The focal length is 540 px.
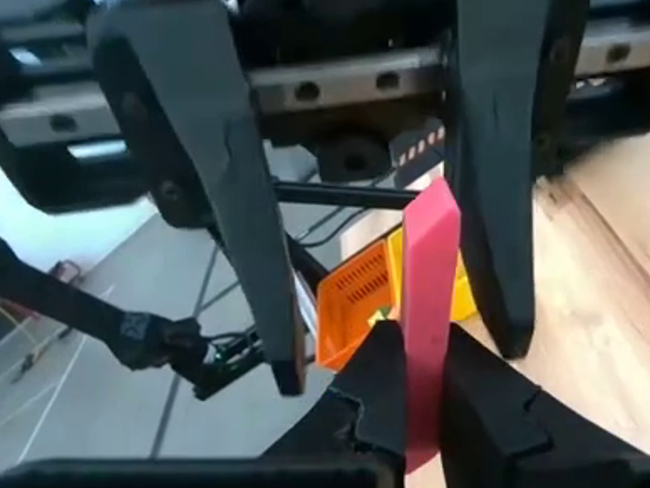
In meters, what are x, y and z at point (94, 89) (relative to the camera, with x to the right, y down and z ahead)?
(-0.057, -0.038, 0.140)

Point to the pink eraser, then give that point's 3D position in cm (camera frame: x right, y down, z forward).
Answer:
(429, 304), at (1.6, 0.9, 8.3)

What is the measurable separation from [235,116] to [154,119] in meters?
0.028

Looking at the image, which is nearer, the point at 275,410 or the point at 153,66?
the point at 153,66

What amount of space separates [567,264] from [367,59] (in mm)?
452

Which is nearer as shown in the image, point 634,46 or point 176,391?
point 634,46

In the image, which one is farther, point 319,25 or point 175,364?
point 175,364

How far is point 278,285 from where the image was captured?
0.288ft

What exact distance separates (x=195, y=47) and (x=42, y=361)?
5.585m

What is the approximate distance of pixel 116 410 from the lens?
318.0 centimetres

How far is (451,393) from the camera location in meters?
0.083

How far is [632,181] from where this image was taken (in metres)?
0.528

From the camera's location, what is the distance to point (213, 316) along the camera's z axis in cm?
317.0

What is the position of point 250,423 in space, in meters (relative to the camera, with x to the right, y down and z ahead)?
(-0.291, 0.714, 2.179)

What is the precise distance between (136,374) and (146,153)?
3452mm

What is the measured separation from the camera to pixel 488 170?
0.096 metres

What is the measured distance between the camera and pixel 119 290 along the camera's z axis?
15.887 ft

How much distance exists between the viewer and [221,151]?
10.3 centimetres
